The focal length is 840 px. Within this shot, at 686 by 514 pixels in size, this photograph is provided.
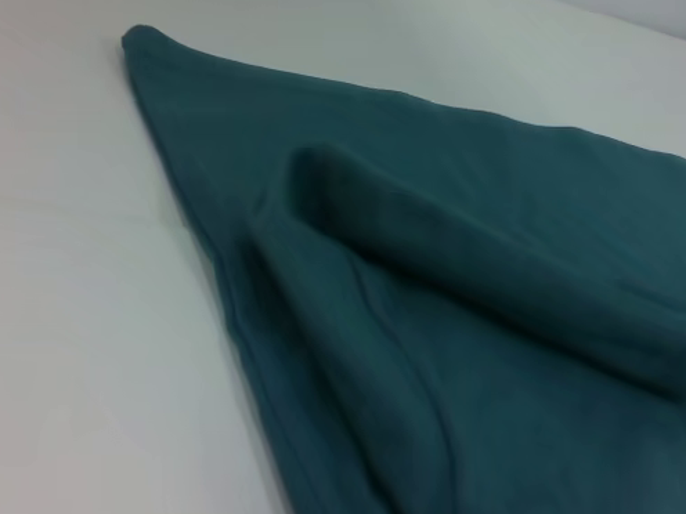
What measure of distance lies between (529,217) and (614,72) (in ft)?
1.394

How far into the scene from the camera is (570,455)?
12.04 inches

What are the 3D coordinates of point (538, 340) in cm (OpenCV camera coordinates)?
(8.3, 3.6, 36.2)

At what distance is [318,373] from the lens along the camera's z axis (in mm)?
287

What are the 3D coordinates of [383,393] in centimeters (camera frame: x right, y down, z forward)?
(1.4, 4.7, 28.9)

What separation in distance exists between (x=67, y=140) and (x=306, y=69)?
208 mm

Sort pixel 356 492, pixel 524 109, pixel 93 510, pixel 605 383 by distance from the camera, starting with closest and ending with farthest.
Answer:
1. pixel 93 510
2. pixel 356 492
3. pixel 605 383
4. pixel 524 109

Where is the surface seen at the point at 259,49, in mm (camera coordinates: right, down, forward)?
(-53, -131, 532)

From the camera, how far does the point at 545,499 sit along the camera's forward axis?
27.9 centimetres

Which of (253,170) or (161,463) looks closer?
(161,463)

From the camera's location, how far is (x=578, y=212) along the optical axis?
498 millimetres

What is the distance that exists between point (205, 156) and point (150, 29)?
128 mm

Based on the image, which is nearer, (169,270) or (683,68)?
(169,270)

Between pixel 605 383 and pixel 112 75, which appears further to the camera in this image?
pixel 112 75

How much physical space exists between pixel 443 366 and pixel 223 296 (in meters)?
0.087

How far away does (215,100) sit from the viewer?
1.435ft

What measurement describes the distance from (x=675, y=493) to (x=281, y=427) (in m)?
0.151

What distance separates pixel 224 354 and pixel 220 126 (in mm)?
166

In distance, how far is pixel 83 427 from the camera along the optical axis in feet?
0.777

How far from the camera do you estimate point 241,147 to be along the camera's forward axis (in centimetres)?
40.6

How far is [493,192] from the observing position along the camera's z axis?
47.6 centimetres

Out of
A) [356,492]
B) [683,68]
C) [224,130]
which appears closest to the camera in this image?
[356,492]

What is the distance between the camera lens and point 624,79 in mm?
815
